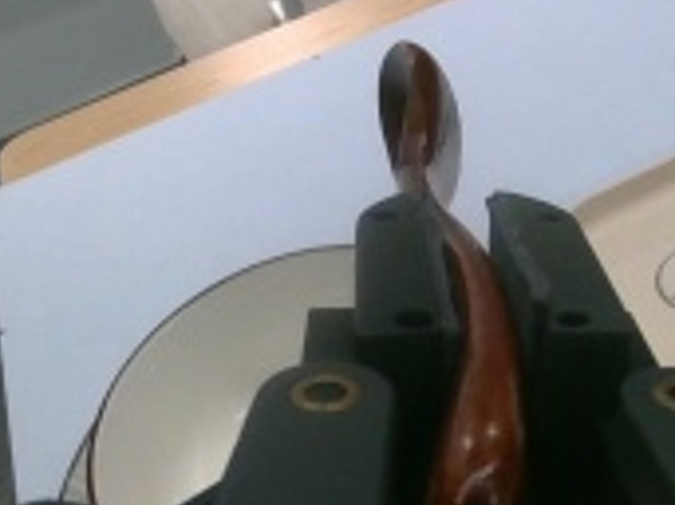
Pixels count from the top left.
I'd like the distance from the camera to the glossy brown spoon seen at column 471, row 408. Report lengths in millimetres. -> 84 mm
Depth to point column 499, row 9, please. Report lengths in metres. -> 0.50 m
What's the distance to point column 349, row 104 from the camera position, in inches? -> 18 in
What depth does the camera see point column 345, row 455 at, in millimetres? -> 69 mm
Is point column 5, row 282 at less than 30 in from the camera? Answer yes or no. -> yes
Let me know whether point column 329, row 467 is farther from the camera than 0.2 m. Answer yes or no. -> no
